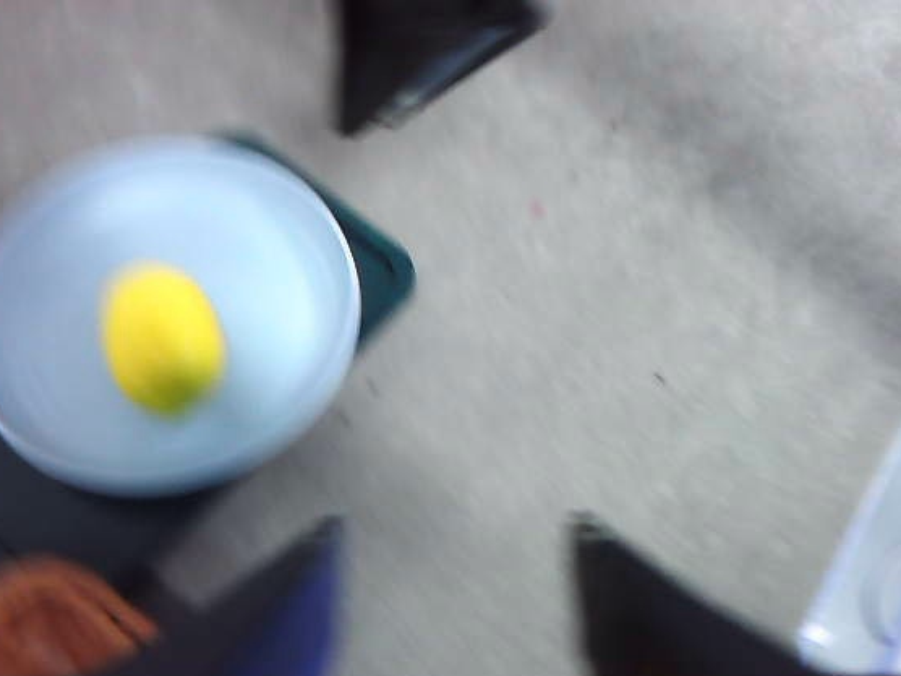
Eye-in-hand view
Input: Without touching the camera, which way should the light blue plate near x=204, y=206 be moved sideways so that it's centred horizontally in the frame?
Output: right
Input: Right or left? Which way must the yellow lemon be moved for it to appear horizontally centred in the photo?
Output: right
